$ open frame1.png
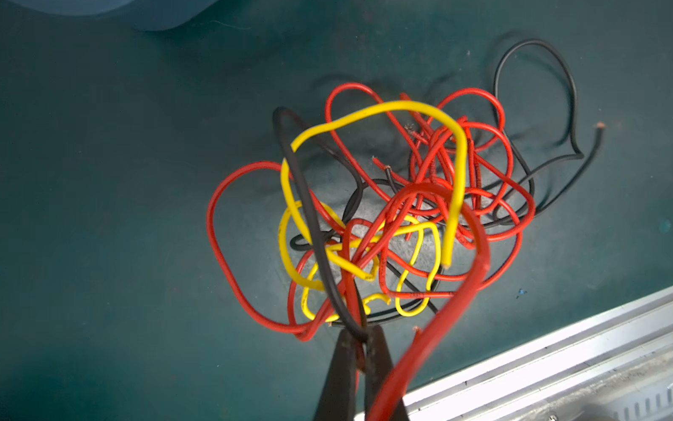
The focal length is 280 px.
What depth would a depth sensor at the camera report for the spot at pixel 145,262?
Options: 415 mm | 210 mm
210 mm

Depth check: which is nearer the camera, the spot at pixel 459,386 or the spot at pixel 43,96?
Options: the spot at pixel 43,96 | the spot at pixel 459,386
the spot at pixel 43,96

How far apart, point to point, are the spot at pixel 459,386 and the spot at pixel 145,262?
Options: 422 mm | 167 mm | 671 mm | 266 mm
266 mm

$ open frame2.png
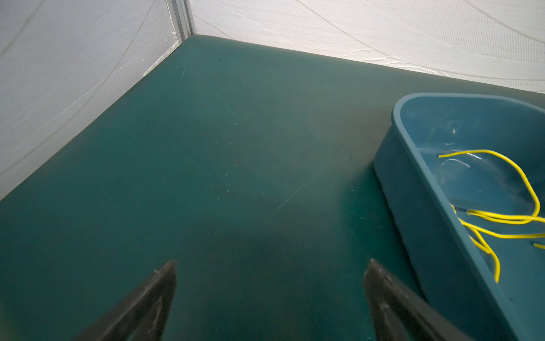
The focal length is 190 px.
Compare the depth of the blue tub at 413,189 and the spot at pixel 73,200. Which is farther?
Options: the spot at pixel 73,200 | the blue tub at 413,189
the spot at pixel 73,200

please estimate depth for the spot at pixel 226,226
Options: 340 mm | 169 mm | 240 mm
169 mm

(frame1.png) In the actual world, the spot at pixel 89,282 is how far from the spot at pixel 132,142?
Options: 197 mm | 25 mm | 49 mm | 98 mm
98 mm

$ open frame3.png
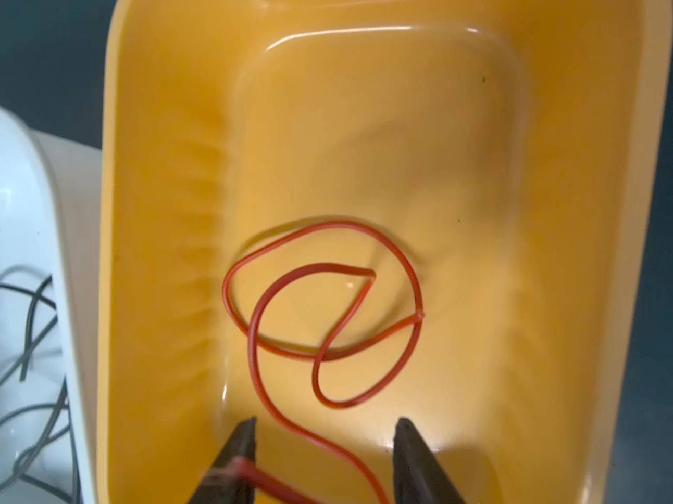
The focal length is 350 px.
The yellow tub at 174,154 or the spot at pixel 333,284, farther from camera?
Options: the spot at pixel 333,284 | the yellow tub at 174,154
the spot at pixel 333,284

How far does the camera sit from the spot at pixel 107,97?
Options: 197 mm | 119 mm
119 mm

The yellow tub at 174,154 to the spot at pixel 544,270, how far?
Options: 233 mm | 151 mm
151 mm

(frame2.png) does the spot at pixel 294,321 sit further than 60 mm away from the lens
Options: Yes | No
Yes

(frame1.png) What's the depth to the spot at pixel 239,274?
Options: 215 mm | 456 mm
215 mm

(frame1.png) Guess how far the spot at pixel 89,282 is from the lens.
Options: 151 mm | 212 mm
212 mm

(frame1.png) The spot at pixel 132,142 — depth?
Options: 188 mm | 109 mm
188 mm

